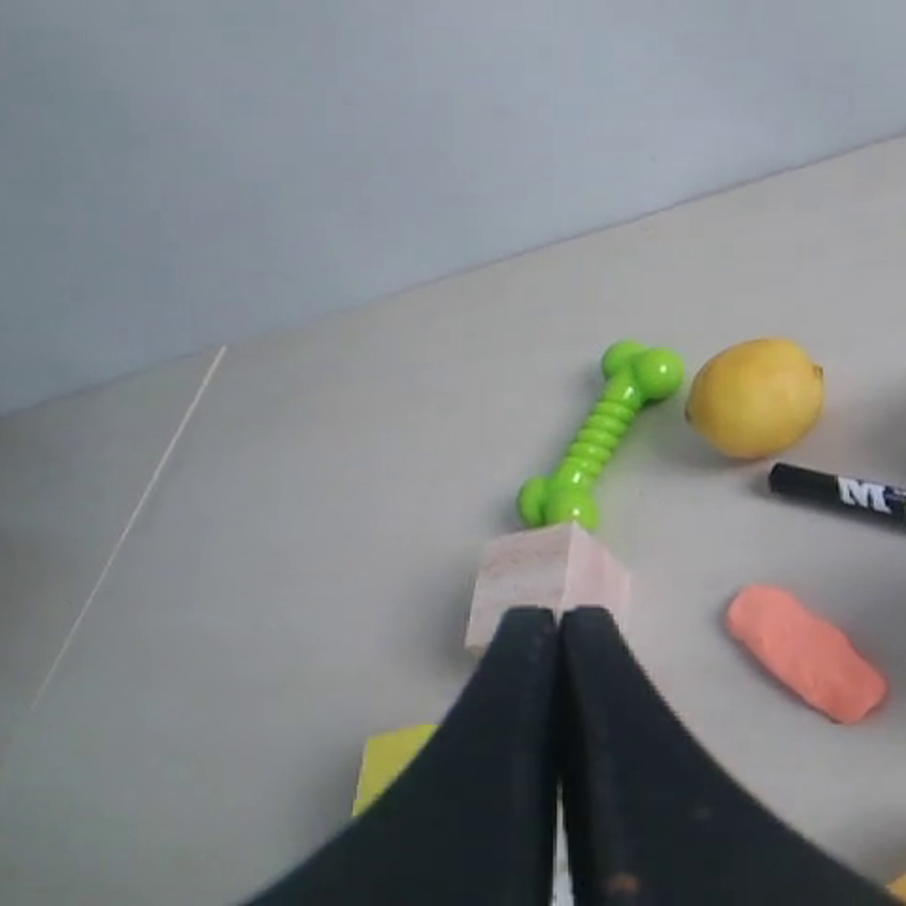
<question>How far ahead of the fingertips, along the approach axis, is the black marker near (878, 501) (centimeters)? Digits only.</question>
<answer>28.7</answer>
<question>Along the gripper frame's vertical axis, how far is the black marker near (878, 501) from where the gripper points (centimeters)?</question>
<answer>down 11.4</answer>
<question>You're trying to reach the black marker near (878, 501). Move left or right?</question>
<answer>right</answer>
